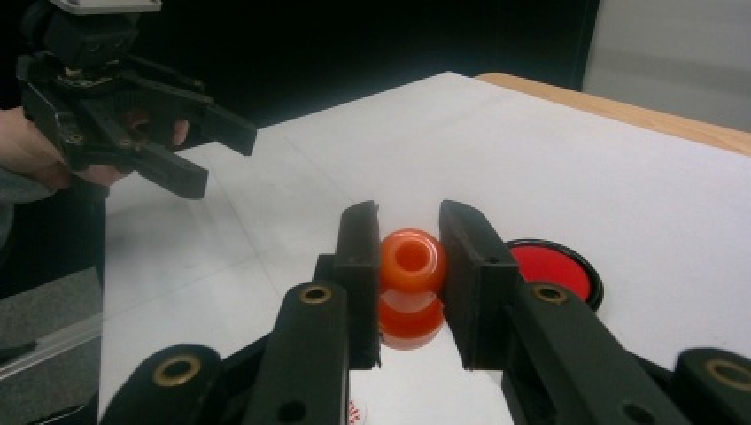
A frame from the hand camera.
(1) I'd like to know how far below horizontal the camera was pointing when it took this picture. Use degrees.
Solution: 35
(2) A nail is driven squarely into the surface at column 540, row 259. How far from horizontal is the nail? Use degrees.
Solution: 90
